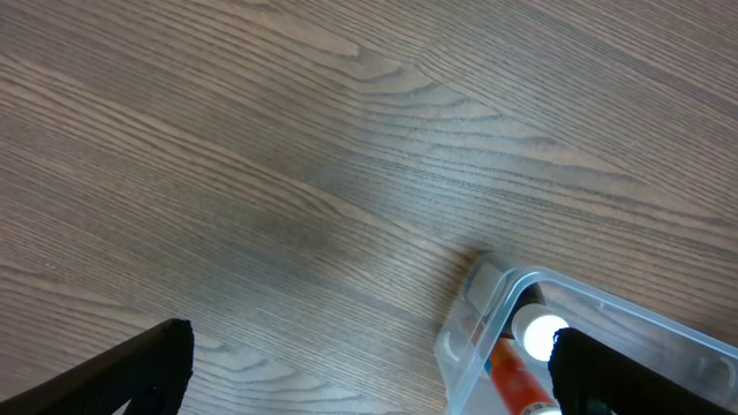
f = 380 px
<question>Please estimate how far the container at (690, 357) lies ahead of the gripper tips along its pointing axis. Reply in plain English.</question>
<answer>The forward offset of the container at (690, 357) from the gripper's fingertips along the approach axis is 0.188 metres.</answer>
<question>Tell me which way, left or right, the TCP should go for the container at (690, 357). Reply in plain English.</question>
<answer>Horizontally, the container at (690, 357) is offset from the gripper to the right.</answer>
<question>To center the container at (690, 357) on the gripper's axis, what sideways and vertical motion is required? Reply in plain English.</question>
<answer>To line the gripper up with the container at (690, 357) in its own frame, it should move 0.307 metres right and 0.214 metres down.</answer>
